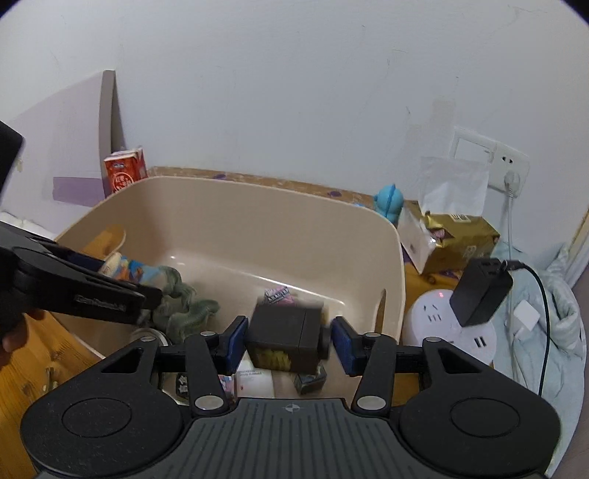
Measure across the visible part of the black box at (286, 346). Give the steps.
Real size ≈ 3.4 cm
Opposite edges: (284, 371), (290, 303)
Size in pixels = √((290 - 284)² + (371 - 303)²) = 68 px
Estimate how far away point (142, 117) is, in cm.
54.5
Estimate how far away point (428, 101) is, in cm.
36.8
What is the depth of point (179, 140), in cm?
56.4
